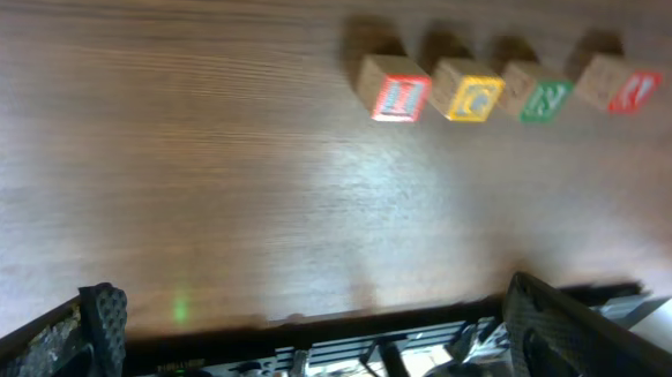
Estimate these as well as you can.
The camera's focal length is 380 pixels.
### Is the red-faced cube at x=617, y=84 less than 0.1 m from where the fingers end?
No.

